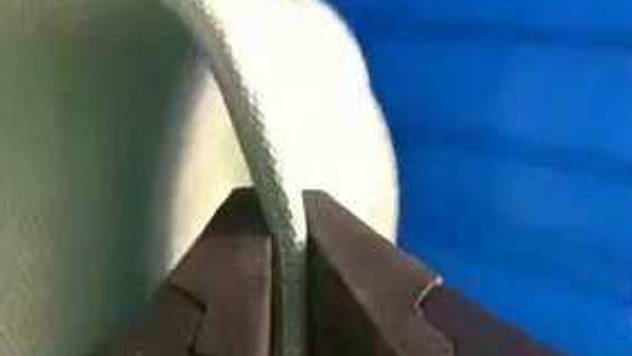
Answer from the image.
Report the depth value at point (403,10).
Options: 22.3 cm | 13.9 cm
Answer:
22.3 cm
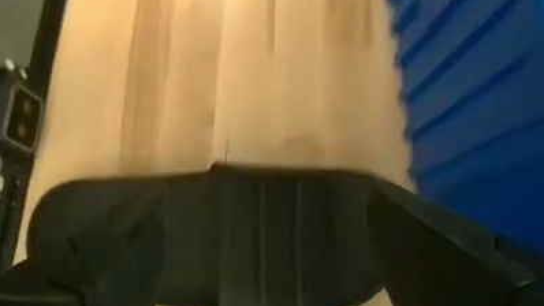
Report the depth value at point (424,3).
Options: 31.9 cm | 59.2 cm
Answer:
31.9 cm
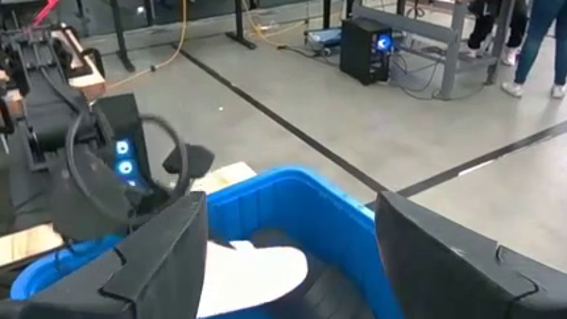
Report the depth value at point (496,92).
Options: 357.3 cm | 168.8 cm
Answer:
357.3 cm
